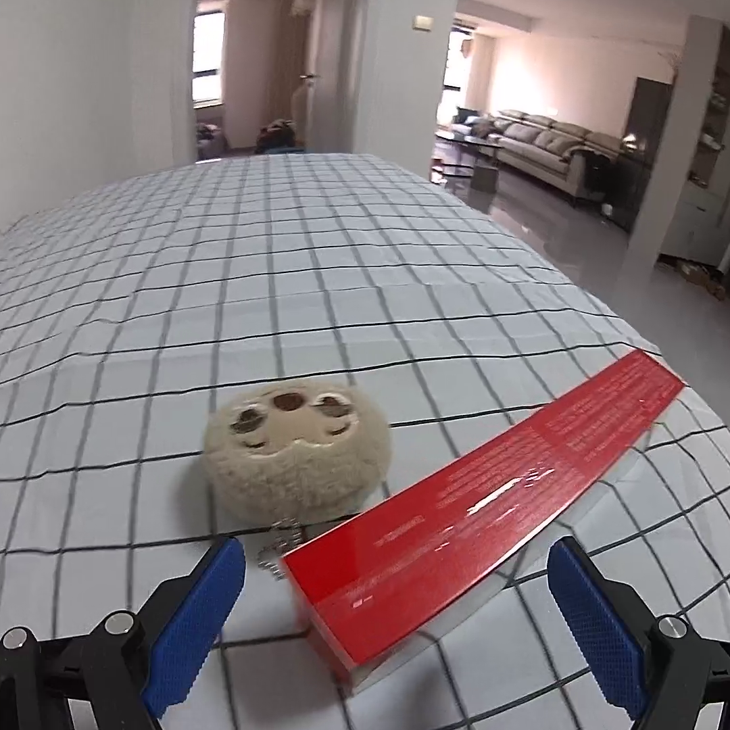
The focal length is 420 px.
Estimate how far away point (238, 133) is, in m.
4.13
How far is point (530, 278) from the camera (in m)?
0.36
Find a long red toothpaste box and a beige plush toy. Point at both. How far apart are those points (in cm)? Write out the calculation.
Long red toothpaste box: at (391, 580), depth ≈ 10.2 cm
Beige plush toy: at (301, 451), depth ≈ 14.4 cm
Gap in the image plane ≈ 4.5 cm
Depth gap = 14.4 - 10.2 = 4.2 cm
Total distance = √(gap in the image plane² + depth gap²) = √(4.5² + 4.2²) = 6.2 cm
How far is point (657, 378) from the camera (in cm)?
18.2
